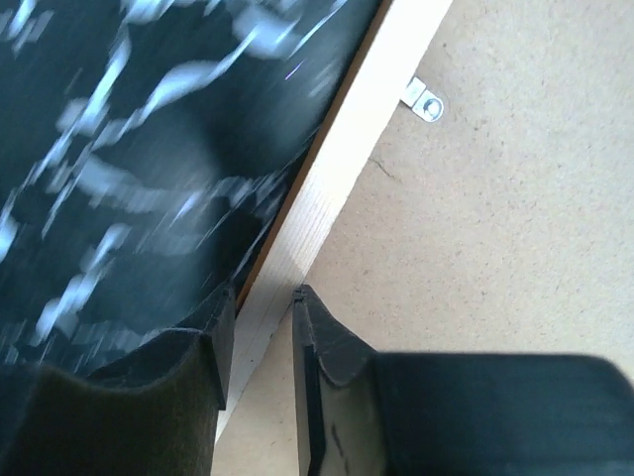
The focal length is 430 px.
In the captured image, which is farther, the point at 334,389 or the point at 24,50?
the point at 24,50

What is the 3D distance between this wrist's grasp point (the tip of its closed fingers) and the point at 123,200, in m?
0.060

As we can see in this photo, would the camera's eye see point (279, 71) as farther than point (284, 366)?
No

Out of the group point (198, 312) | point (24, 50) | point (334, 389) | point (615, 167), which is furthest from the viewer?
point (615, 167)

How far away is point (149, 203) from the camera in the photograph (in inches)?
5.88

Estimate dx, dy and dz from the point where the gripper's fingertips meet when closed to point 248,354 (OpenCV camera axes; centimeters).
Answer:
(-0.7, 2.4, 1.0)

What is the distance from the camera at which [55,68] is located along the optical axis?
5.22 inches

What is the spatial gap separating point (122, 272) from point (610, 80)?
0.181 m

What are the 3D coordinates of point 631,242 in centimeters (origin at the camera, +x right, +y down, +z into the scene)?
(11.6, 0.2, 16.6)

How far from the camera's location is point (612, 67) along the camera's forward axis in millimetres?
146

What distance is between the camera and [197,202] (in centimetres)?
15.1

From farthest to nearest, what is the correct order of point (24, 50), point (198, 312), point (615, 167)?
1. point (615, 167)
2. point (24, 50)
3. point (198, 312)

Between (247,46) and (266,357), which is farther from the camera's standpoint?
(266,357)

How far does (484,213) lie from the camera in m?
0.156

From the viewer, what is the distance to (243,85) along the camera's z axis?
141mm

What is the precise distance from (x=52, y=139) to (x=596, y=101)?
0.182 metres

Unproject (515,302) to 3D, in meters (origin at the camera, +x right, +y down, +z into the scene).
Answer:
(0.075, 0.025, 0.169)

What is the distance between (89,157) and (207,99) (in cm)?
4.6

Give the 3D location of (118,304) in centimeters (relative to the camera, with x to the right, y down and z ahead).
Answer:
(-7.7, 2.6, 16.1)

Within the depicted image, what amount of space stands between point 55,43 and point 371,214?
4.64 inches

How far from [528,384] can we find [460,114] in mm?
127

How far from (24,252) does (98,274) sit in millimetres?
28

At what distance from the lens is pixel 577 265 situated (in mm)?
167

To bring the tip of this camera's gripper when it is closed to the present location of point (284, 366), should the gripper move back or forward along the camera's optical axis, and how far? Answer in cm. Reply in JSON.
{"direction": "forward", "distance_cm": 2.2}

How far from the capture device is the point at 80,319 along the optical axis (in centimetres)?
16.1

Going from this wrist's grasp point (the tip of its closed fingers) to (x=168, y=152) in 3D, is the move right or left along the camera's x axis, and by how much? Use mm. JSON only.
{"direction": "left", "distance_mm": 32}

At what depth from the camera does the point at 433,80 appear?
0.468 ft
